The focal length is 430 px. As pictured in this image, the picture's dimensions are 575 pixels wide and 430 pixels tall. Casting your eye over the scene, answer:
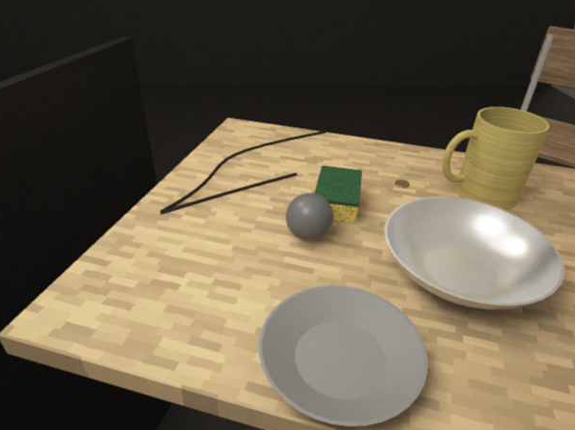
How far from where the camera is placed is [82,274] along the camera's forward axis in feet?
1.492

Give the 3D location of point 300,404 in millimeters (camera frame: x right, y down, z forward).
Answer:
(10, 143, 318)

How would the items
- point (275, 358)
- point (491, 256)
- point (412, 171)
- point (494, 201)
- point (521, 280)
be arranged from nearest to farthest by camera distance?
point (275, 358) → point (521, 280) → point (491, 256) → point (494, 201) → point (412, 171)

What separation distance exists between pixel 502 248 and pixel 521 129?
0.196m

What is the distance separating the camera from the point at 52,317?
40.5 cm

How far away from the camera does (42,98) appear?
62.1 cm

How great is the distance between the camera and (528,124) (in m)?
0.572

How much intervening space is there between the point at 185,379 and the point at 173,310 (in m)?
0.081

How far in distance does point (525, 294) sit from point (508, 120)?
0.905ft

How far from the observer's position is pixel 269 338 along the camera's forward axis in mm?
369

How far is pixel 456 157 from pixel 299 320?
1.479 ft

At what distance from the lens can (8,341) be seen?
0.391 m

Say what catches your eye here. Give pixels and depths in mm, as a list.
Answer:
- sponge [340,192]: 543 mm
- mug [497,155]: 538 mm
- plate [343,356]: 373 mm
- ball [309,216]: 475 mm

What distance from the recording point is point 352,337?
390mm

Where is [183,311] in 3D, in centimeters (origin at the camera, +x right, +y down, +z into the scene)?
(-10.1, 9.4, 41.6)

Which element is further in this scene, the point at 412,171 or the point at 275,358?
the point at 412,171

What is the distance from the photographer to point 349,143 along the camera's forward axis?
73.5 centimetres

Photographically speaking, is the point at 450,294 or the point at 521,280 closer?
the point at 450,294
